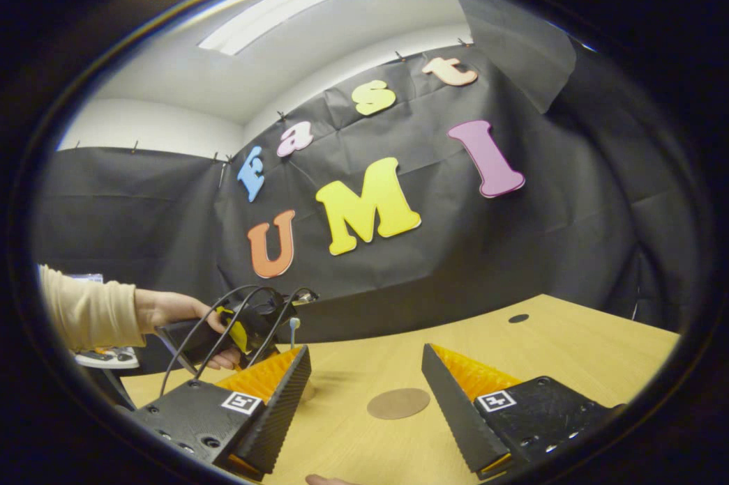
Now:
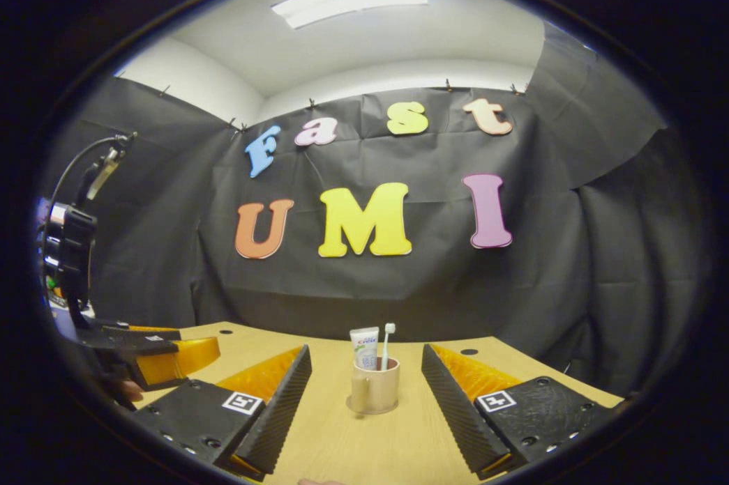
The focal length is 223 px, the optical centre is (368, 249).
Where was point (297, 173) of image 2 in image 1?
[289, 182]
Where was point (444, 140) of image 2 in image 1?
[417, 105]
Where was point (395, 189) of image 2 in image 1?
[385, 165]
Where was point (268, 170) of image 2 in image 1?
[262, 189]
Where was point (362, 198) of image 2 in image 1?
[355, 185]
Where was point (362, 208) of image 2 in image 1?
[358, 194]
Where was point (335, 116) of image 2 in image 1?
[307, 118]
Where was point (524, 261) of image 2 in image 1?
[548, 199]
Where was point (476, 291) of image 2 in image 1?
[508, 247]
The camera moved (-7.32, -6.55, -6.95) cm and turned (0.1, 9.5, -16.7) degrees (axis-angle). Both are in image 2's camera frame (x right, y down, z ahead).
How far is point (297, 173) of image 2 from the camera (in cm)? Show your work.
Match in image 1: (289, 182)
Lens distortion: too large to triangulate
Depth by eye ≈ 100.5 cm
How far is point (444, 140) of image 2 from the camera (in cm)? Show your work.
Match in image 1: (417, 105)
Lens distortion: too large to triangulate
Depth by eye ≈ 83.9 cm
